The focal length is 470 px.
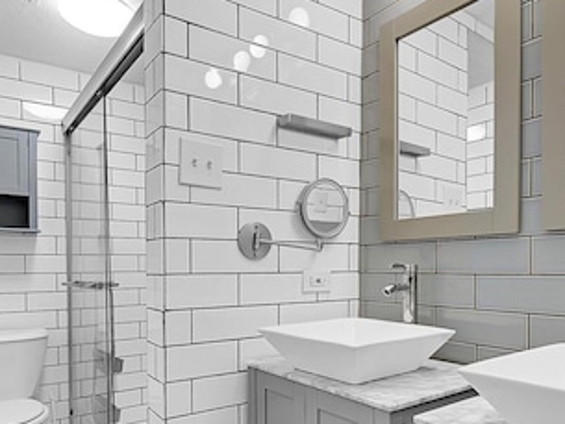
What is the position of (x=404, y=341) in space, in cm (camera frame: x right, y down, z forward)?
(36, 38, 131)

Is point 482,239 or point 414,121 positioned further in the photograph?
point 414,121

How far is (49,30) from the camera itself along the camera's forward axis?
108 inches

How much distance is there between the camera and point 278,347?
1.45m

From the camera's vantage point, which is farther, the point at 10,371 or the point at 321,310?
the point at 10,371

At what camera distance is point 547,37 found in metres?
1.43

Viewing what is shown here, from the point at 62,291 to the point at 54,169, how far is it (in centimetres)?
76

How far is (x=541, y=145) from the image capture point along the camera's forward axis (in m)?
1.42

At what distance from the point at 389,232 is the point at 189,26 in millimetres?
1030

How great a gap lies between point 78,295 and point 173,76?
1.82m

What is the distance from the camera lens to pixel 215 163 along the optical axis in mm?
1689

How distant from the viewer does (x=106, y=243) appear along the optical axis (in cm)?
258

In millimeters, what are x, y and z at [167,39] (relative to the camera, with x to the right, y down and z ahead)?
(-364, -541, 1649)

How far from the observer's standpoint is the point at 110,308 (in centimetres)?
246

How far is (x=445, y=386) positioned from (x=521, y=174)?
71 cm

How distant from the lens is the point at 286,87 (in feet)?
6.27

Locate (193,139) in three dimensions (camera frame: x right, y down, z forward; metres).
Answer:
(-0.29, -0.23, 1.65)

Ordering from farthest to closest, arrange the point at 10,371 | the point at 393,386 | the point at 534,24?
the point at 10,371, the point at 534,24, the point at 393,386

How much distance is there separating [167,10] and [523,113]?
1.19 m

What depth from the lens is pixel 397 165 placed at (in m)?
1.93

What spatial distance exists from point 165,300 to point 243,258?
1.07 ft

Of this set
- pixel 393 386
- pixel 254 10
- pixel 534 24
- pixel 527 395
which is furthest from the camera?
pixel 254 10

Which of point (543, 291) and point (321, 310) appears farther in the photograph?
point (321, 310)
